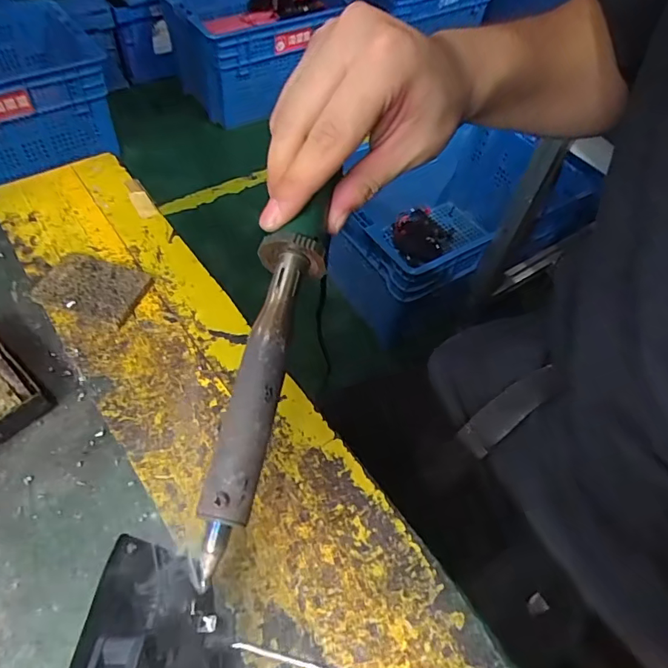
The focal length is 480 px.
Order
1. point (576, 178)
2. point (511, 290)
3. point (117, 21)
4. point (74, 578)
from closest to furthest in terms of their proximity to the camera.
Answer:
1. point (74, 578)
2. point (576, 178)
3. point (511, 290)
4. point (117, 21)

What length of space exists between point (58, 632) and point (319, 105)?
25.0 centimetres

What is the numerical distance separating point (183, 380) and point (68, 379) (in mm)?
60

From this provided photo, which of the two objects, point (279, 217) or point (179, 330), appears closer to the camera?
point (279, 217)

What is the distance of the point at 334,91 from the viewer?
8.75 inches

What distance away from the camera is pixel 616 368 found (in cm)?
24.4

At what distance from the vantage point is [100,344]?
27.2 cm

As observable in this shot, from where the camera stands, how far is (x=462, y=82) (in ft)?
0.819

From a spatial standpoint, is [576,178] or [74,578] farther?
[576,178]

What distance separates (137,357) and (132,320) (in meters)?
0.026

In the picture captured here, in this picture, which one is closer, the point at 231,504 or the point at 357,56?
the point at 231,504

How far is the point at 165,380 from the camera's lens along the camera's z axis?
0.860ft

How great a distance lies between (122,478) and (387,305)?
0.938m

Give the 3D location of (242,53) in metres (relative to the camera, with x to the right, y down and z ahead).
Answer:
(-0.270, -0.827, 1.424)

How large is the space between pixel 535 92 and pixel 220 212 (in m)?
1.194

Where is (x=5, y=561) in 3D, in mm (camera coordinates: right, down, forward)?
(-140, 97, 206)

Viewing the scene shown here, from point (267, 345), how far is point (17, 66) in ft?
5.555

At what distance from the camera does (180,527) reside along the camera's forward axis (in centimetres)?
22.0

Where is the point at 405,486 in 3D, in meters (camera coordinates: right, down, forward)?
(0.055, 0.117, 0.372)

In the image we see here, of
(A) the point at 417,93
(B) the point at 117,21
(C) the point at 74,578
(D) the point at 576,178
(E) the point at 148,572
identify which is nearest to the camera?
(E) the point at 148,572

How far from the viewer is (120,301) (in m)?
0.281

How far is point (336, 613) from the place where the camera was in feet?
0.673

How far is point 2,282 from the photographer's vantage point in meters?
0.289
